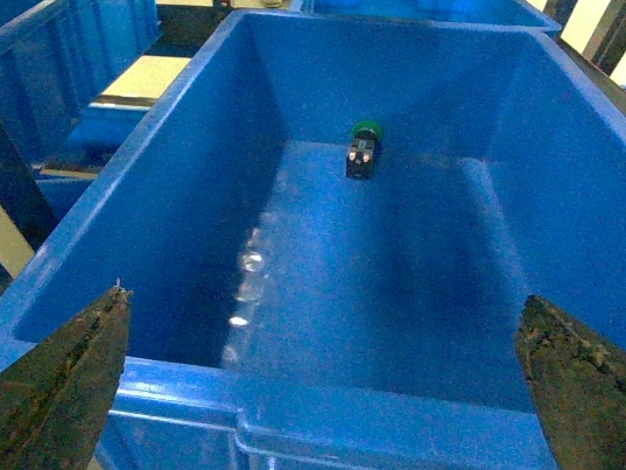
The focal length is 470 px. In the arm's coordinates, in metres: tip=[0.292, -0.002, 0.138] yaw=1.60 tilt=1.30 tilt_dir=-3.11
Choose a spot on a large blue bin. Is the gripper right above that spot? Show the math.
Large blue bin: at (387, 423)
Where the gripper would land: (306, 434)
Offset right in the picture ≈ 0.028 m
Offset up in the picture ≈ 0.004 m
Picture right, in the arm's axes = (cos(yaw), sin(yaw)) = (cos(1.60), sin(1.60)) = (-0.029, 1.000)
Picture up, in the arm's axes = (-sin(yaw), cos(yaw)) = (-1.000, -0.029)
Move = offset right × picture right + offset up × picture up = 0.028 × (-0.029, 1.000) + 0.004 × (-1.000, -0.029) = (-0.005, 0.028) m
Goal = tip + move = (0.292, -0.002) + (-0.005, 0.028) = (0.287, 0.026) m
Length of the move = √((-0.005)² + 0.028²) = 0.028 m
Lined up (within 0.02 m)? 0.028 ≥ 0.02, so no
